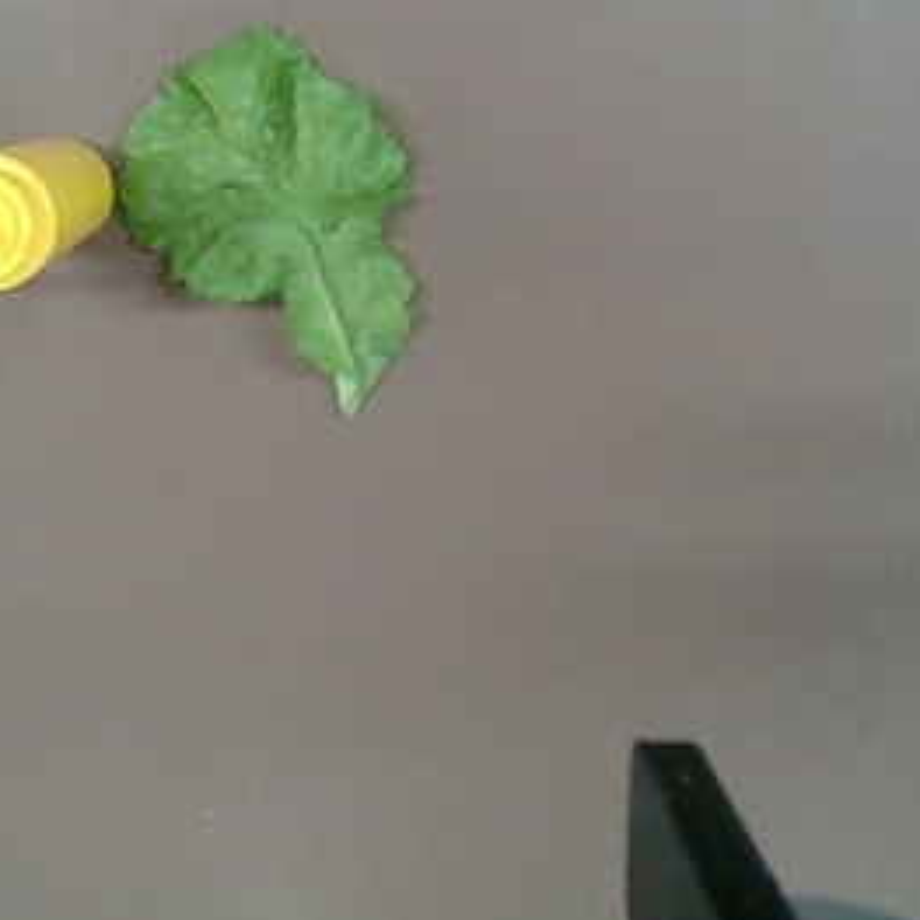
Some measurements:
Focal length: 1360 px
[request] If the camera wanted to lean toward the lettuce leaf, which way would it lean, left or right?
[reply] Left.
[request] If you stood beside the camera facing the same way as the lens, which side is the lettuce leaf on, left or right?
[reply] Left.
